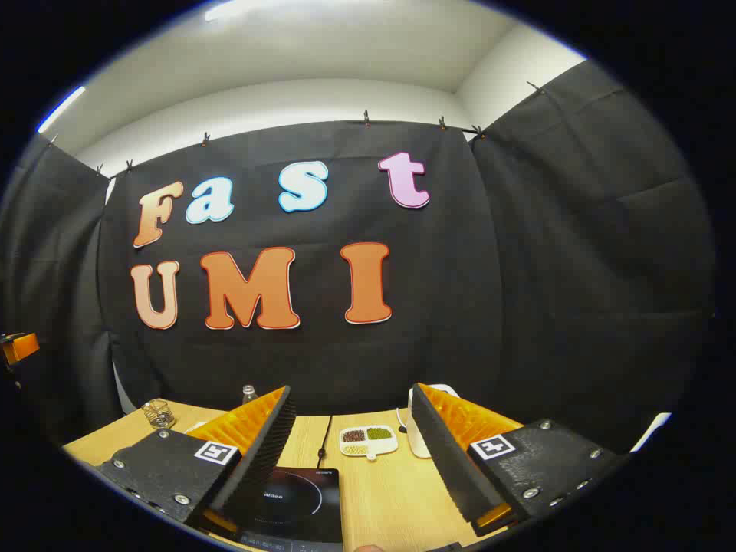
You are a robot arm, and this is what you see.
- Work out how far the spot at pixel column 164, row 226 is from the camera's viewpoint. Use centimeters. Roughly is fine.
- 75 cm.
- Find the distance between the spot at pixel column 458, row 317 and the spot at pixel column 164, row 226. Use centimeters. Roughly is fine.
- 128 cm.
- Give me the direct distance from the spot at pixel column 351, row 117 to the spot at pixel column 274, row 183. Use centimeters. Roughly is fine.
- 59 cm.
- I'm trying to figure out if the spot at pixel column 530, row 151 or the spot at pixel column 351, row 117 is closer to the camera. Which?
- The spot at pixel column 530, row 151.
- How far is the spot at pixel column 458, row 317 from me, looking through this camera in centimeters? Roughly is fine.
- 87 cm.
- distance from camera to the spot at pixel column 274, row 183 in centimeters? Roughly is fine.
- 84 cm.
